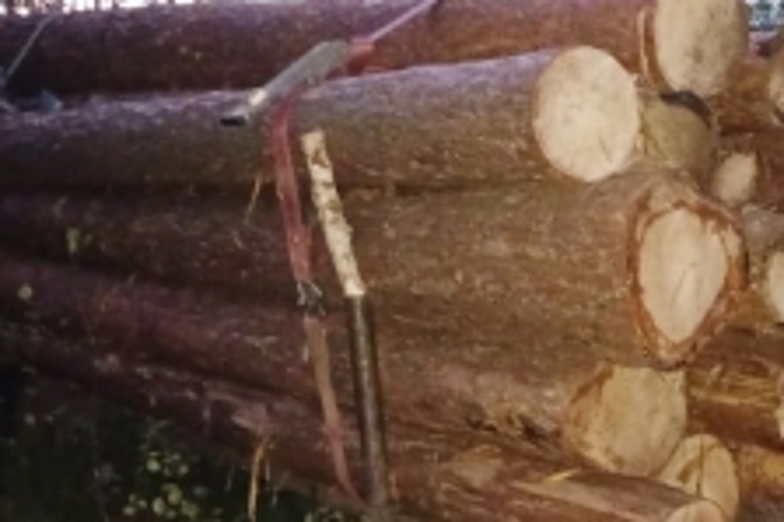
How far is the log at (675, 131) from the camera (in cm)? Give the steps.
Endpoints: (691, 93), (691, 178)
Physical size ≈ 25.1 cm
Apparent size = 178 - 93 = 85 px
Focal length ≈ 1320 px
Distance from the camera = focal length × physical size / apparent size = 1320 × 25.1 / 85 = 389.8 cm
